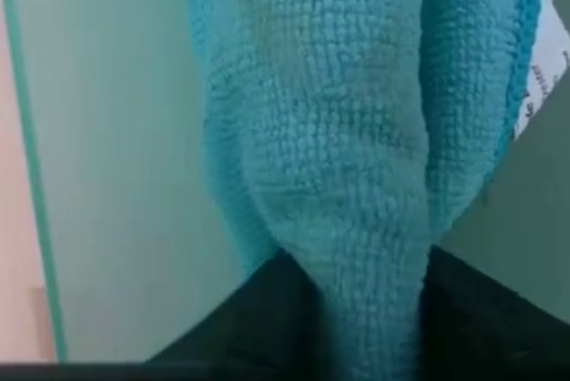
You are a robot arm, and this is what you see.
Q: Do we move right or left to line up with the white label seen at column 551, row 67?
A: right
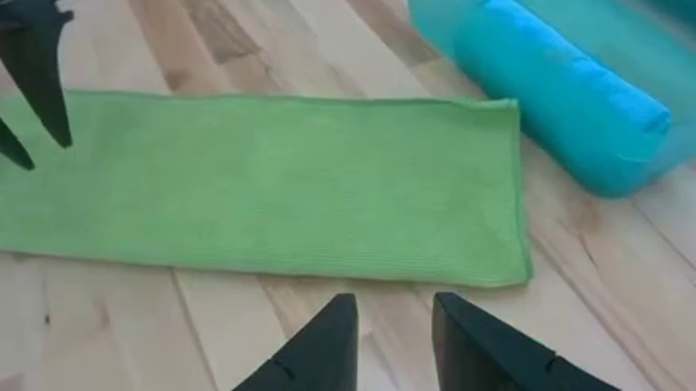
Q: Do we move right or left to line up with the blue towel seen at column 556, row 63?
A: right
